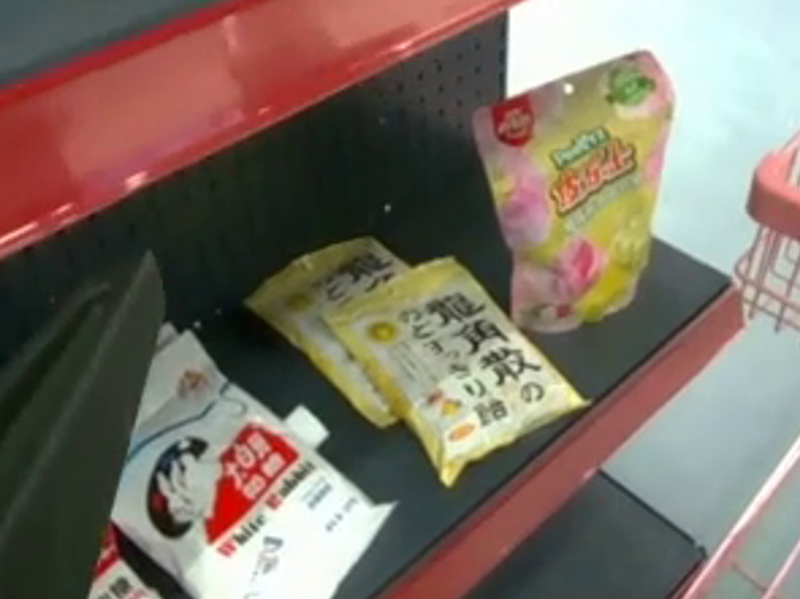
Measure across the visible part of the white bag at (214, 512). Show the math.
True size ≈ 11.5 cm
Endpoints: (167, 568), (285, 431)
Apparent size = √((285 − 167)² + (568 − 431)²) = 181 px
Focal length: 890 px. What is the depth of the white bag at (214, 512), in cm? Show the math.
Depth = focal length × true size / apparent size = 890 × 11.5 / 181 = 56.5 cm
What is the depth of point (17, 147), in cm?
24.7
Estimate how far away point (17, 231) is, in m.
0.252
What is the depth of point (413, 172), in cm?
82.9
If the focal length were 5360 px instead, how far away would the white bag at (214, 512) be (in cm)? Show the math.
Depth = focal length × true size / apparent size = 5360 × 11.5 / 181 = 340.6 cm
